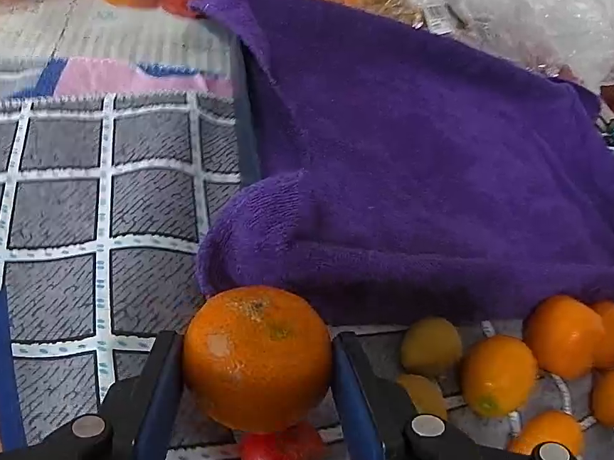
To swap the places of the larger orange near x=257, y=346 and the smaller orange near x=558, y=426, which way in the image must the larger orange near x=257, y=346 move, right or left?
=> Right
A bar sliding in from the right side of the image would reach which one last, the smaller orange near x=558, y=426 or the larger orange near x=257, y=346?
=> The larger orange
